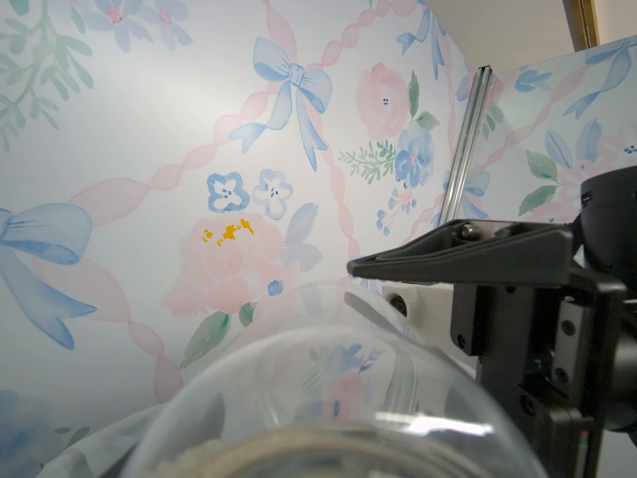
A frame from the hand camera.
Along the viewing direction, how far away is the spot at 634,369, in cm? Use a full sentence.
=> From the lens, the spot at 634,369 is about 9.5 cm away.
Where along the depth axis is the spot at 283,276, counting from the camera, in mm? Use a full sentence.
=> Relative to the camera, the spot at 283,276 sits at a depth of 470 mm.
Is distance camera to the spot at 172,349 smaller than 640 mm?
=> yep
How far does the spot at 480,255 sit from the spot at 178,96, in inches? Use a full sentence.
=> distance from the spot at 178,96 to the spot at 480,255 is roughly 15.0 in
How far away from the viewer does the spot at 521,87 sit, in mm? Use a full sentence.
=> The distance between the lens and the spot at 521,87 is 641 mm.
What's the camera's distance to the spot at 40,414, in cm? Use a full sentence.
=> Measured from the camera, the spot at 40,414 is 31.0 cm away.
